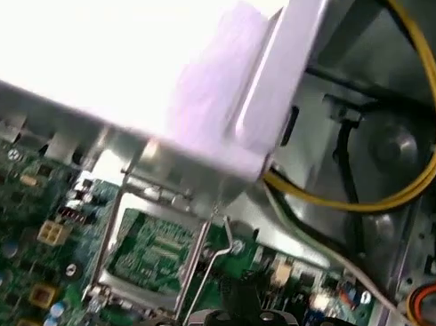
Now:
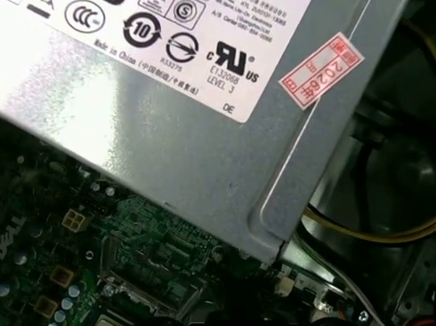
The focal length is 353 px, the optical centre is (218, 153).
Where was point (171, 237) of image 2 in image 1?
[156, 240]
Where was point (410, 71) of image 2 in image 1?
[376, 40]
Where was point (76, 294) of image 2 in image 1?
[60, 313]
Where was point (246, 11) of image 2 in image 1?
out of view
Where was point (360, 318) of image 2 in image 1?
[363, 301]
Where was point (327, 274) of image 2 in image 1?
[322, 260]
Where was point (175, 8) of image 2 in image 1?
out of view
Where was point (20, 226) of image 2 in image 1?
out of view
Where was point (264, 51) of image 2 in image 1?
out of view
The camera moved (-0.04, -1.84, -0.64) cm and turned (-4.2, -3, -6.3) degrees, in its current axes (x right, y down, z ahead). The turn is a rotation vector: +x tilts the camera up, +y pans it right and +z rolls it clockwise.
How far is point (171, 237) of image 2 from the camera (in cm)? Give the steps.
In image 1: (156, 240)
Lens distortion: small
Without the rotation = (156, 240) rotated by (4.2, 3, 6.3) degrees = (168, 206)
Disparity in y = 206 − 237 = -31 px
Pixels from centre = 206 − 153 = 53 px
Depth = (focal length × move down − pixels from centre × move ahead) ÷ disparity = (353 × (-1.84) − 53 × (-0.64)) ÷ (-31) = (-649.52 − (-33.92)) ÷ (-31) = -615.6 ÷ (-31) = 19.9 cm
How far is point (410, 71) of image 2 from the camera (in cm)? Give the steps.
In image 1: (376, 40)
Lens distortion: small
Without the rotation = (376, 40) rotated by (4.2, 3, 6.3) degrees = (417, 28)
Disparity in y = 28 − 71 = -43 px
Pixels from centre = 28 − 153 = -125 px
Depth = (focal length × move down − pixels from centre × move ahead) ÷ disparity = (353 × (-1.84) − (-125) × (-0.64)) ÷ (-43) = (-649.52 − 80) ÷ (-43) = -729.52 ÷ (-43) = 17.0 cm
